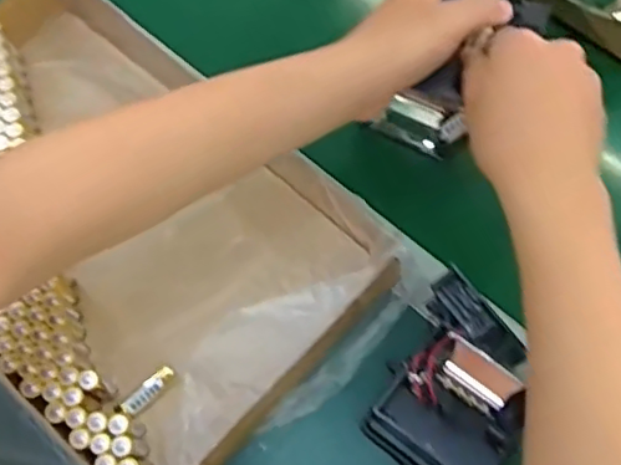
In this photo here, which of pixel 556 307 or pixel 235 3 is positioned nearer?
pixel 556 307

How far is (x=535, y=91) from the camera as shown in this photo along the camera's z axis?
424 mm

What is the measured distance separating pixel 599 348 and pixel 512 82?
0.162 meters

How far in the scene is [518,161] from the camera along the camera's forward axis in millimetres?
423

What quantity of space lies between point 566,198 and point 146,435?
1.061 ft

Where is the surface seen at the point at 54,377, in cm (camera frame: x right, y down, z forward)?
(-17.3, 9.8, 47.4)

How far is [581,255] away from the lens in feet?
1.312

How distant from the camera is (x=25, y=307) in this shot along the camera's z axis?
49.1 centimetres

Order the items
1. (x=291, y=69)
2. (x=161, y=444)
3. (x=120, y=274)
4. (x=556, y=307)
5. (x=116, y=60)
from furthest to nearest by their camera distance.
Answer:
(x=116, y=60) > (x=120, y=274) > (x=161, y=444) > (x=291, y=69) > (x=556, y=307)

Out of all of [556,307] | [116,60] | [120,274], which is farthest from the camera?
[116,60]

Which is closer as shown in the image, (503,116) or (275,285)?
(503,116)

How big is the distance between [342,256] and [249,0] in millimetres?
783

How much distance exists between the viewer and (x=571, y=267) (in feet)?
1.315

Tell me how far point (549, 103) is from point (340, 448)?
266 millimetres

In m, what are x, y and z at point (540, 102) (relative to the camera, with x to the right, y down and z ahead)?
(0.134, -0.075, 0.422)

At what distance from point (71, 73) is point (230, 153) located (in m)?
0.256

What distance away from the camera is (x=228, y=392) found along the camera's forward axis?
1.699ft

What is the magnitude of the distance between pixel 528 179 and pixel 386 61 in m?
0.113

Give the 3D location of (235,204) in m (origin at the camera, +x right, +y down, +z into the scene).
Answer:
(-0.060, -0.022, 0.570)

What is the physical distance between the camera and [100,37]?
2.028 ft

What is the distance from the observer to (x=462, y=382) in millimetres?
491

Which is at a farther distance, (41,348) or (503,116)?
(41,348)

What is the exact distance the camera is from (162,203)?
0.441 meters
